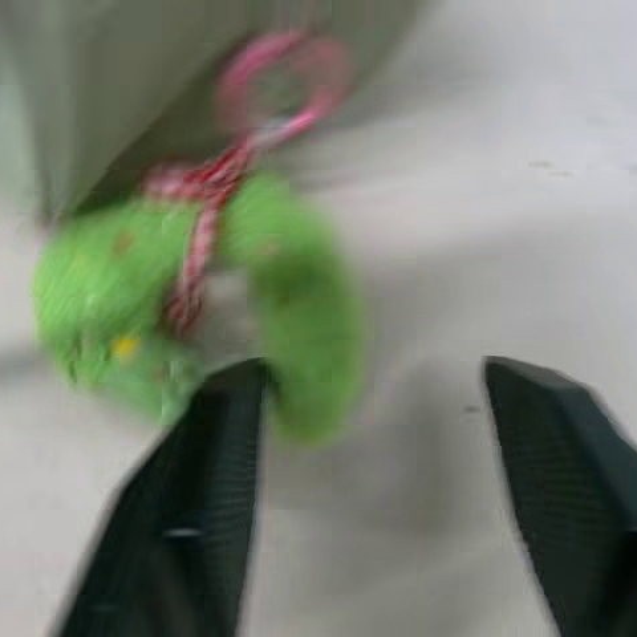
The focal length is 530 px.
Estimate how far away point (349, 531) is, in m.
0.106
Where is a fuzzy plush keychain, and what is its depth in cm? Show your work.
Pixel: (121, 271)
Edge pixels: (43, 255), (334, 234)
Apparent size = √((334 − 43)² + (255 − 234)²) = 292 px
True size ≈ 5.9 cm
Distance from the camera = focal length × true size / apparent size = 530 × 5.9 / 292 = 10.7 cm
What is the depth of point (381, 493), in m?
0.111
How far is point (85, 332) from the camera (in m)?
0.099
